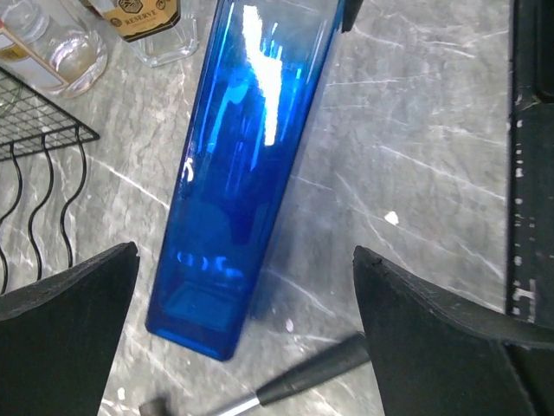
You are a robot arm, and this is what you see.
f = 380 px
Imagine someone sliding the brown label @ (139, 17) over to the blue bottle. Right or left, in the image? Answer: right
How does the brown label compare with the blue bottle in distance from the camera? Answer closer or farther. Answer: farther
